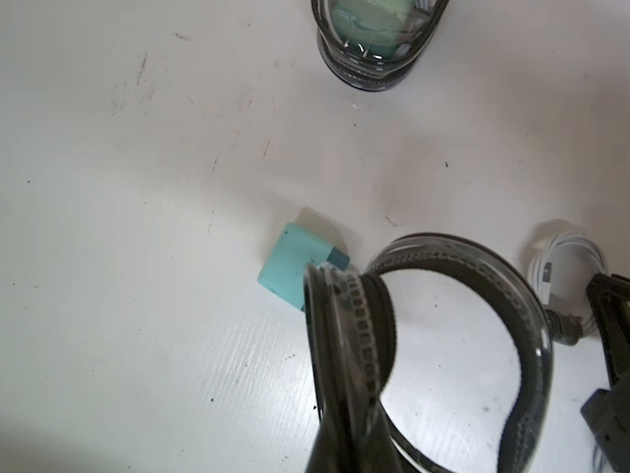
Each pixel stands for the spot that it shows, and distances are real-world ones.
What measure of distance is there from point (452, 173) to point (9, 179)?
29.2 centimetres

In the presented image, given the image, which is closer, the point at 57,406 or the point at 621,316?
the point at 621,316

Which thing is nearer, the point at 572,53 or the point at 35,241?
the point at 572,53

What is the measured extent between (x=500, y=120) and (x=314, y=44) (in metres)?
0.135

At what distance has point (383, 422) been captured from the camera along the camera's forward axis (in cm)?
7.7

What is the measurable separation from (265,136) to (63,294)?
163 mm

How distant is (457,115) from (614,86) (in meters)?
0.112

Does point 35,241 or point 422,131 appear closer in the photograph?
point 422,131

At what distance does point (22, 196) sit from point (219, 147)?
131mm

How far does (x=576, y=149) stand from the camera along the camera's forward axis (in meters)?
0.202

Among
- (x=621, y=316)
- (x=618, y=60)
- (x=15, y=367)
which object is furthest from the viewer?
(x=15, y=367)

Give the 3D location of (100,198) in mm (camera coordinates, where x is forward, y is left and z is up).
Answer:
(233, 139, 24)

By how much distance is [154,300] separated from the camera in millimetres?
231

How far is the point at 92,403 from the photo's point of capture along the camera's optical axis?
0.773ft

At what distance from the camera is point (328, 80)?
0.713 feet

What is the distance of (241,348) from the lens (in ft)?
0.741

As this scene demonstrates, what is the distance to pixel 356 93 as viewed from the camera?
0.216 metres

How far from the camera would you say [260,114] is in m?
0.222

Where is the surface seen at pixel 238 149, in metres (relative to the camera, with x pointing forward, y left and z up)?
(0.224, 0.049, 0.054)

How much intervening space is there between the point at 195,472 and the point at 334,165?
20.9 cm

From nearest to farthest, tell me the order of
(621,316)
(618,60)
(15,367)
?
1. (621,316)
2. (618,60)
3. (15,367)

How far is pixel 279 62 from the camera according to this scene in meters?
0.221

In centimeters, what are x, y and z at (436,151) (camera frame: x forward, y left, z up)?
(21.1, -8.3, 5.4)
